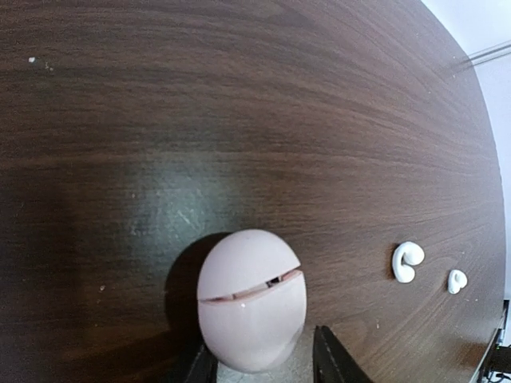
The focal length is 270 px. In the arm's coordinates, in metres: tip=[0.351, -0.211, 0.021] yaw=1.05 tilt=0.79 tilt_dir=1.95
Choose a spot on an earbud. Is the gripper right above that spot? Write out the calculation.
Earbud: pixel (409, 251)
Spot straight below the gripper: (265, 338)
Offset right in the picture ≈ 0.118 m
Offset up in the picture ≈ 0.030 m
Picture right, in the arm's axes = (cos(yaw), sin(yaw)) = (cos(1.05), sin(1.05)) = (0.498, 0.867)
Picture up, in the arm's axes = (-sin(yaw), cos(yaw)) = (-0.867, 0.498)
Move = offset right × picture right + offset up × picture up = 0.118 × (0.498, 0.867) + 0.030 × (-0.867, 0.498) = (0.033, 0.117) m
New position = tip + move = (0.351, -0.211) + (0.033, 0.117) = (0.384, -0.094) m
Length of the move = √(0.033² + 0.117²) = 0.122 m
Lined up (within 0.02 m)? 0.122 ≥ 0.02, so no
